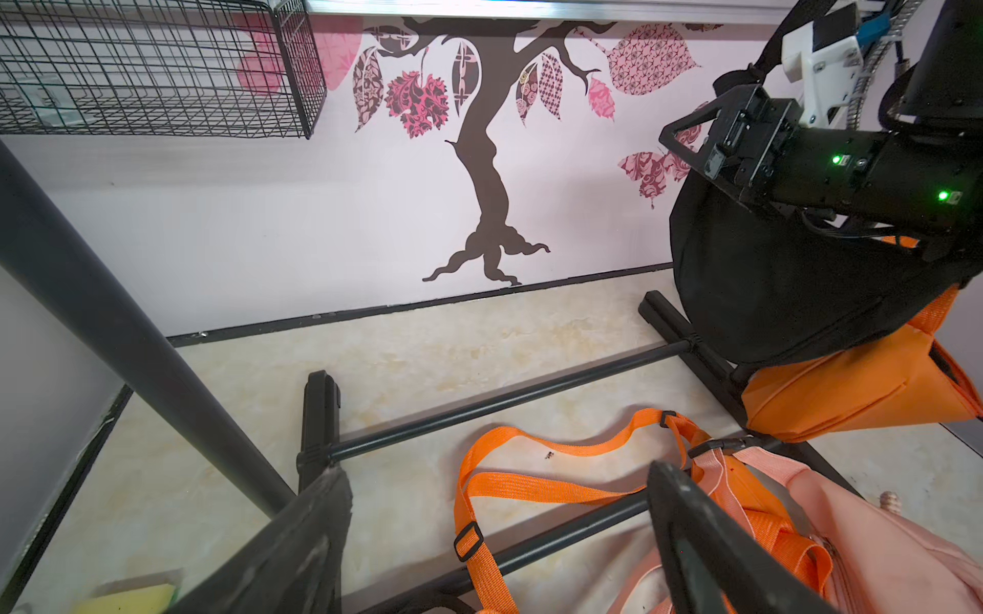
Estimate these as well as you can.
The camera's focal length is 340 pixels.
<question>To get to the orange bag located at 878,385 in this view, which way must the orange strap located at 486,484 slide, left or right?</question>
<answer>right</answer>
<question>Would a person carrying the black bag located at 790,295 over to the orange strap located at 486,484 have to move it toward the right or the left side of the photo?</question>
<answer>left</answer>
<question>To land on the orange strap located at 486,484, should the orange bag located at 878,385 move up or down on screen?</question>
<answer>down</answer>
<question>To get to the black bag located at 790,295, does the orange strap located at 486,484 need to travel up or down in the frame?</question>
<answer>up</answer>
